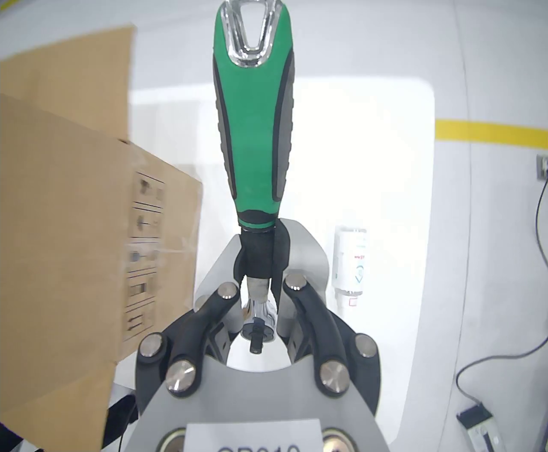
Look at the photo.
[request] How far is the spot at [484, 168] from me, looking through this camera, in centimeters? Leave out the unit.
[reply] 82.8
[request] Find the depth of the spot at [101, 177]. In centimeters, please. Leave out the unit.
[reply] 17.4
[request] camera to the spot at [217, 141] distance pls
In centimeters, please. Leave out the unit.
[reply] 36.4
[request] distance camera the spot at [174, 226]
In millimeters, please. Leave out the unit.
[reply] 292
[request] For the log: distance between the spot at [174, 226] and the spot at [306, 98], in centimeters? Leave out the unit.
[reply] 29.3
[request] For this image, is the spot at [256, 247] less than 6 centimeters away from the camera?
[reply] No
